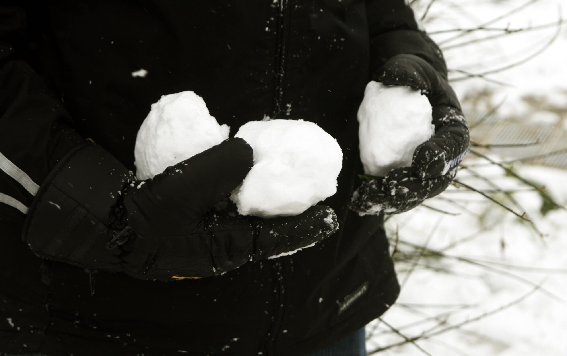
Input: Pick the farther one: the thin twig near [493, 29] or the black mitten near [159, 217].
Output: the thin twig
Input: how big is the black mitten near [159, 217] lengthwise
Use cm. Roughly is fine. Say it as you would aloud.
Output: twenty-seven centimetres
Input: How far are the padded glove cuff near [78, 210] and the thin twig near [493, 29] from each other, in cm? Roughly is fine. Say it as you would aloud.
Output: sixty-two centimetres
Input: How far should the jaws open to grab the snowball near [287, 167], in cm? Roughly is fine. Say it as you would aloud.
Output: ten centimetres
